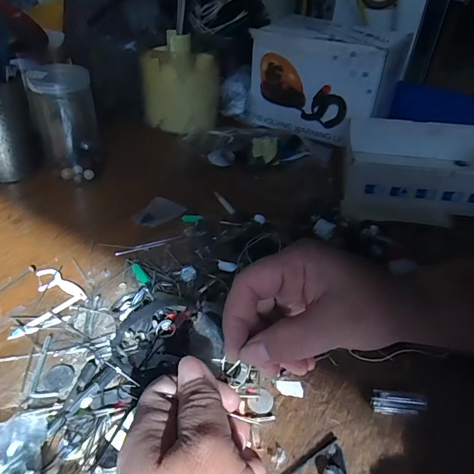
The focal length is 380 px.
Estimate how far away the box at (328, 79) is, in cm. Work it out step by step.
Endpoints: (252, 52), (401, 78)
True span ≈ 24.0 cm
Apparent span = √((401 − 252)² + (78 − 52)²) = 151 px
Distance = focal length × true span / apparent span = 380 × 24.0 / 151 = 60.4 cm
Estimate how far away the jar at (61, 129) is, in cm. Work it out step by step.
Endpoints: (57, 63), (76, 181)
True span ≈ 14.3 cm
Apparent span = √((76 − 57)² + (181 − 63)²) = 120 px
Distance = focal length × true span / apparent span = 380 × 14.3 / 120 = 45.3 cm
